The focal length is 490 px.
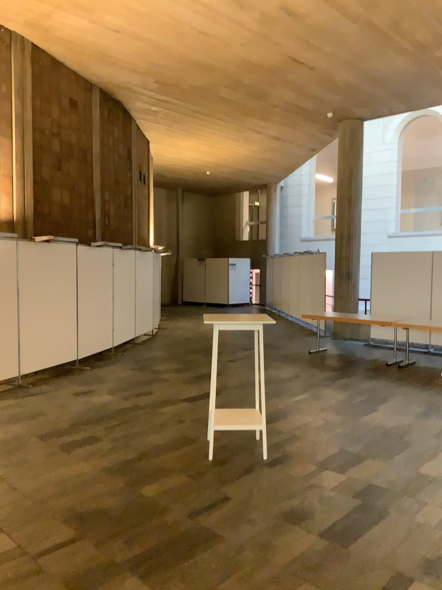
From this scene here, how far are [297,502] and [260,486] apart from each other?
1.12ft

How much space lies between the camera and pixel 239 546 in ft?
9.34

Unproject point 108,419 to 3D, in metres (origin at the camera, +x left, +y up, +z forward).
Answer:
(1.14, -1.33, 4.99)

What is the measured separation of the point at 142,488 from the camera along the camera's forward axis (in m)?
3.57

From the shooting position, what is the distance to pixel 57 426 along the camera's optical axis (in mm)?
4805

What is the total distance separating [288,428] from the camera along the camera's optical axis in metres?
4.82

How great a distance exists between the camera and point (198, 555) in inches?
108

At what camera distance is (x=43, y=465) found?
3.94 m

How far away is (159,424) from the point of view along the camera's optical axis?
4891mm

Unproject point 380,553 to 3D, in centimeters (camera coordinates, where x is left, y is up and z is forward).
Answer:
(-91, -151, 281)

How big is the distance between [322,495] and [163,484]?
1.16m

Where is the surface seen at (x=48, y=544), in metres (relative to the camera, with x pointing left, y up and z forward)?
(0.99, -1.48, 2.84)

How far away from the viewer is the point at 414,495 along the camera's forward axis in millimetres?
3496

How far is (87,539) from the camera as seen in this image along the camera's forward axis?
2.90 m
